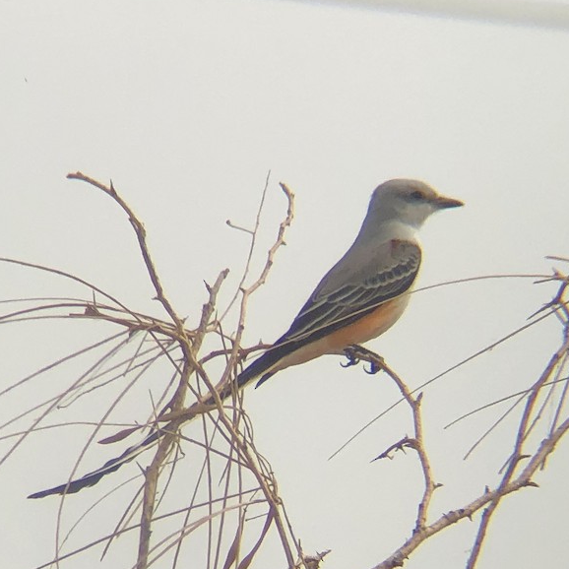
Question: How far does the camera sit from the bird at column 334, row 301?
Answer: Roughly 43.1 inches.

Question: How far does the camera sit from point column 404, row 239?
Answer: Roughly 45.2 inches.

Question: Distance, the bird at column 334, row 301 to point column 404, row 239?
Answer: Roughly 3.0 inches.

